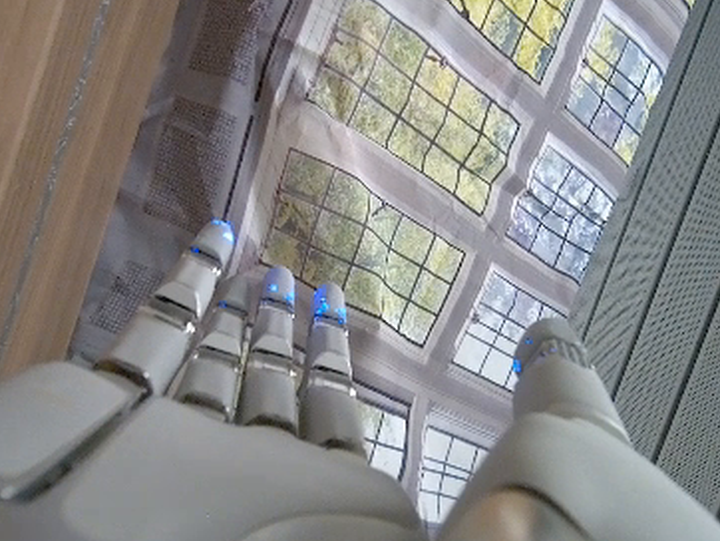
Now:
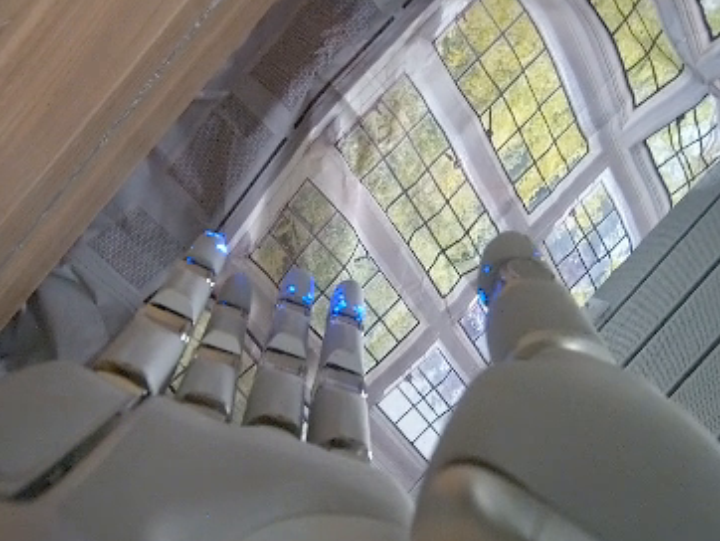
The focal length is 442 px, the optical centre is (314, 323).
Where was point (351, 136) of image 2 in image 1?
[319, 81]
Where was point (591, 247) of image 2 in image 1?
[619, 91]
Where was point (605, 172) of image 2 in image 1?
[604, 2]
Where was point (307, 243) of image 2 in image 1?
[315, 218]
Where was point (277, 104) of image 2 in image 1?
[228, 83]
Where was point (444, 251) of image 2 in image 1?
[464, 164]
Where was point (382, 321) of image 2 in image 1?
[426, 268]
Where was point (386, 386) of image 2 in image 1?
[456, 336]
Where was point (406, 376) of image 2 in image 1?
[473, 317]
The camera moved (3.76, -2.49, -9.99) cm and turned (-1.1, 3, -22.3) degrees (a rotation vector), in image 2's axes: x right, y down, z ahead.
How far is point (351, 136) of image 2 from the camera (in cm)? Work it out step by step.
Same point in image 1: (319, 81)
Lens distortion: small, but non-square pixels can throw off triangulation
Estimated depth: about 72.0 cm
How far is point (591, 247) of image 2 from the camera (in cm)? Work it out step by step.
Same point in image 1: (619, 91)
Lens distortion: small, but non-square pixels can throw off triangulation
Estimated depth: about 91.7 cm
